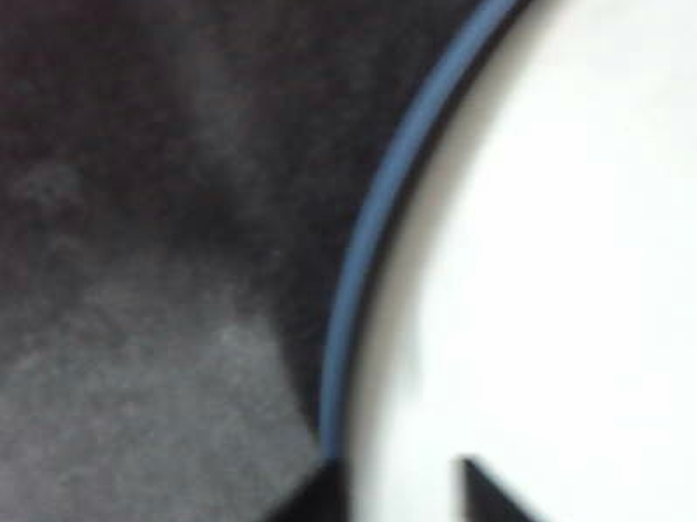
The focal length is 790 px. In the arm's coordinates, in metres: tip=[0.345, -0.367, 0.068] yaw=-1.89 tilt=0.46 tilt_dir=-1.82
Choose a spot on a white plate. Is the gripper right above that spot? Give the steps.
White plate: at (661, 297)
Where the gripper would land: (337, 401)
Offset right in the picture ≈ 0.070 m
Offset up in the picture ≈ 0.012 m
Picture right, in the arm's axes = (cos(yaw), sin(yaw)) = (cos(-1.89), sin(-1.89)) = (-0.314, -0.949)
Picture up, in the arm's axes = (-sin(yaw), cos(yaw)) = (0.949, -0.314)
Move = offset right * picture right + offset up * picture up = 0.070 * (-0.314, -0.949) + 0.012 * (0.949, -0.314) = (-0.011, -0.070) m
Goal = tip + move = (0.345, -0.367) + (-0.011, -0.070) = (0.334, -0.437) m
Distance to move = sqrt((-0.011)^2 + (-0.070)^2) = 0.071 m
Lined up (within 0.02 m)? 0.071 >= 0.02, so no
